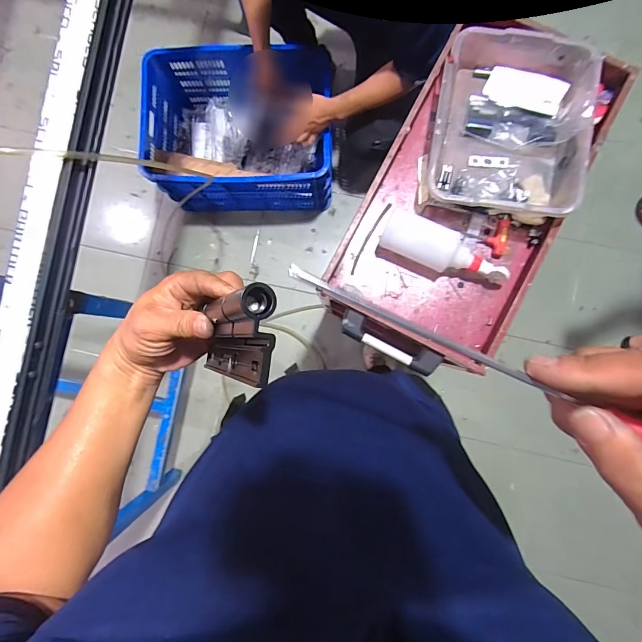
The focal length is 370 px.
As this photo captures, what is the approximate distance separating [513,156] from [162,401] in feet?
3.797

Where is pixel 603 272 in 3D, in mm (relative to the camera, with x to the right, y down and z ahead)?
(1011, -173, 1342)

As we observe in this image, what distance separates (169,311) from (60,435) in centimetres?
15.1

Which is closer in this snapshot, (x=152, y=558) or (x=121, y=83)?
(x=152, y=558)

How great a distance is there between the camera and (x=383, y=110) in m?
1.071

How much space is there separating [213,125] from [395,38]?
69.1cm

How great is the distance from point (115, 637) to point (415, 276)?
0.693 meters

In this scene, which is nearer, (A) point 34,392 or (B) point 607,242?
(A) point 34,392

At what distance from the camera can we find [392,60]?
995 millimetres

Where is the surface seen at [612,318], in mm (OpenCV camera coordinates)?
(1047, -7, 1347)

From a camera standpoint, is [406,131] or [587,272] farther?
[587,272]

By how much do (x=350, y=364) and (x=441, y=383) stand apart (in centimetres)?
36.5

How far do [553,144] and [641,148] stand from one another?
1.005 metres

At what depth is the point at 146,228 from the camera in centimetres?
145.0

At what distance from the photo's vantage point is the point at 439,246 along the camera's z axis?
0.690 meters

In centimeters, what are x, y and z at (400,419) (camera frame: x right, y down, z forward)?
(7.4, 9.1, 34.6)

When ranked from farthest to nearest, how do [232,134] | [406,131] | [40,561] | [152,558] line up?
1. [232,134]
2. [406,131]
3. [40,561]
4. [152,558]

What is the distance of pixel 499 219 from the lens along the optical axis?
2.473 feet

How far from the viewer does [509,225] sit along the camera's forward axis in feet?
2.467

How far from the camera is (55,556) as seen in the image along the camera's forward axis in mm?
306

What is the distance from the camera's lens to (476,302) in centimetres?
75.7

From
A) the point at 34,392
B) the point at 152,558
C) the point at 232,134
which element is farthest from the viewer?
the point at 232,134

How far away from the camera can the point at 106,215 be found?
4.507ft
